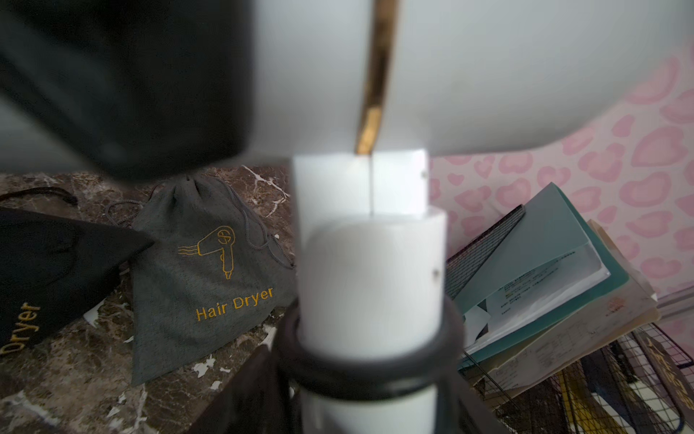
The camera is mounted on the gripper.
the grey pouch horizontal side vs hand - left
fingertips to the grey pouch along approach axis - 17.0 centimeters
